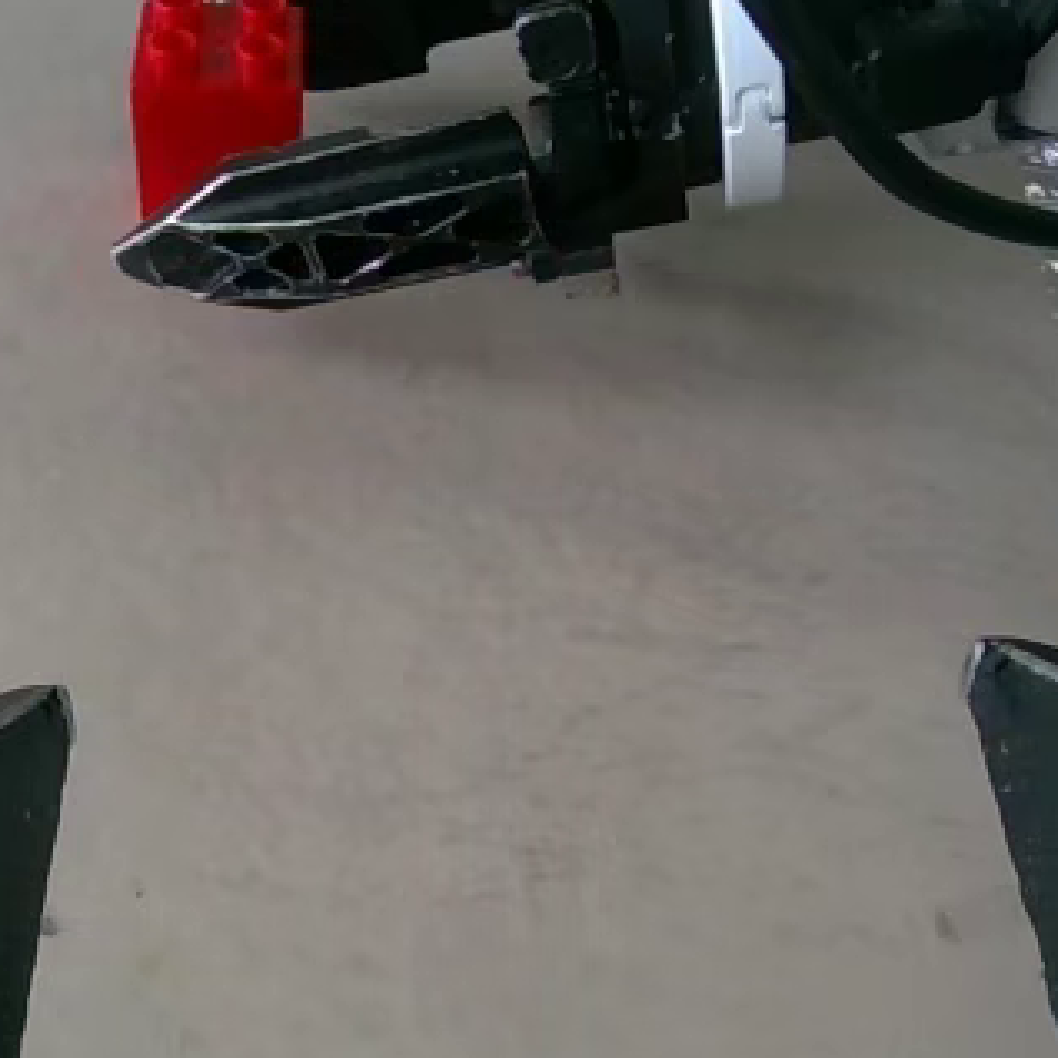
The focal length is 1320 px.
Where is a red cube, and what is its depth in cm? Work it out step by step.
Position in the image: (221, 91)
Opposite edges: (128, 103), (301, 103)
Span in the image = 301 − 128 = 173 px
True span ≈ 3.2 cm
Distance = focal length × true span ÷ span in the image = 1320 × 3.2 ÷ 173 = 24.4 cm
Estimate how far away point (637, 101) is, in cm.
21.1
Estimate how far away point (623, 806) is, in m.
0.192
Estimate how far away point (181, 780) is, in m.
0.188
